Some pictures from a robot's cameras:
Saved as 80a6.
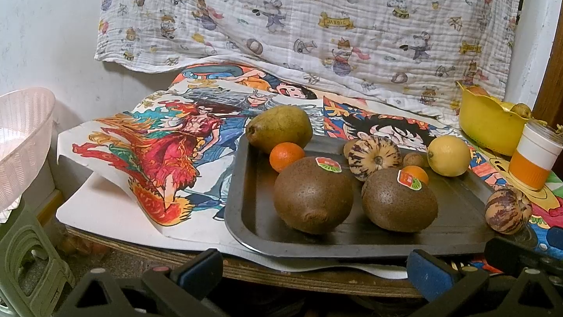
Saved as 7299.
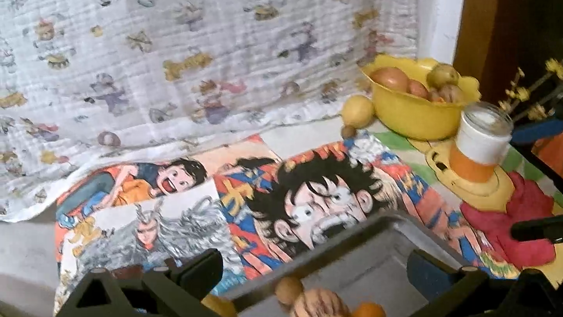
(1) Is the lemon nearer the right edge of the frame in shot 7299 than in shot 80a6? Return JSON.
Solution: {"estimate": "no"}
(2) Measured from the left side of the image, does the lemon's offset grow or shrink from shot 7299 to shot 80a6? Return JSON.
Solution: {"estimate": "grow"}
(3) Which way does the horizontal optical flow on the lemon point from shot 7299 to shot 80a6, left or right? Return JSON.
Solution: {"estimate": "right"}
